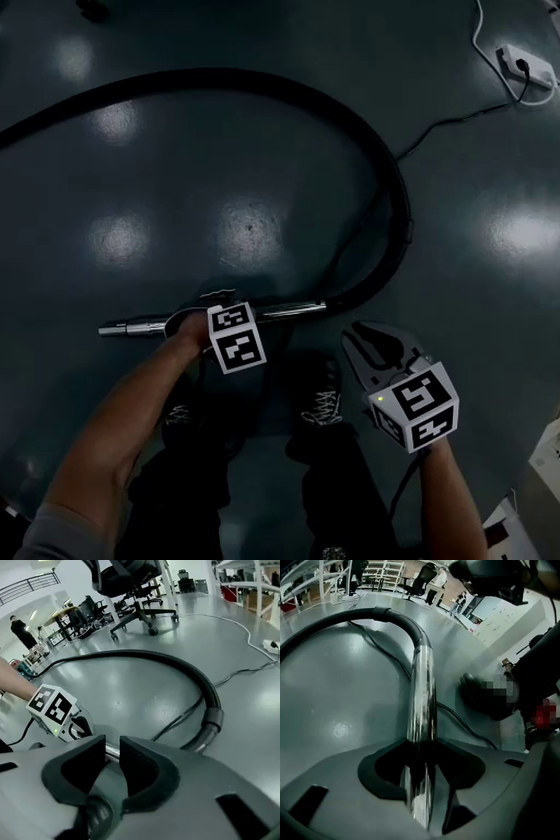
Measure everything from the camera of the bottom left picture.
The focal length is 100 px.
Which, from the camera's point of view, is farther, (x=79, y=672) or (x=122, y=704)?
(x=79, y=672)

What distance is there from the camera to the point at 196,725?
0.272 m

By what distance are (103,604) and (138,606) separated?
4.126 m

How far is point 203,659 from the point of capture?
42.1cm

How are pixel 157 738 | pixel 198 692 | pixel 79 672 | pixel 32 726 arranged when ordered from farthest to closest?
pixel 79 672, pixel 32 726, pixel 198 692, pixel 157 738

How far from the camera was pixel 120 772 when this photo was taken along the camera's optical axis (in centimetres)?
23.8

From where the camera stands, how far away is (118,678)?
470 millimetres

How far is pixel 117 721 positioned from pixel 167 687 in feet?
0.693

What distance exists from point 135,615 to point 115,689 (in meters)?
0.825

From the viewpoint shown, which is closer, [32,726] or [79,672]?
[32,726]

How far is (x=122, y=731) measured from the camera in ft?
1.007

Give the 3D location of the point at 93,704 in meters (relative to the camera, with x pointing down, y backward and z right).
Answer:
(0.025, -0.400, -0.195)

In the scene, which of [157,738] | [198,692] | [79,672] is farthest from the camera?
[79,672]

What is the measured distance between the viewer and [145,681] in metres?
0.416

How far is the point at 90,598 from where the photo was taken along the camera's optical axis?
2519mm

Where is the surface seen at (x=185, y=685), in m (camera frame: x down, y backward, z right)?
(-0.048, -0.360, 0.161)

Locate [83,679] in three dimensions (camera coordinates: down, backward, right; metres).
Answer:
(-0.123, -0.546, -0.339)

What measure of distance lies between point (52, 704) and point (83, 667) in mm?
616

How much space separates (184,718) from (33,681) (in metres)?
1.736

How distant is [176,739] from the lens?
263mm

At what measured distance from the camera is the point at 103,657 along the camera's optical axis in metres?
0.661

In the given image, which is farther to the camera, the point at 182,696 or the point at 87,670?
the point at 87,670

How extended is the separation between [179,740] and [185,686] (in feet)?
0.614
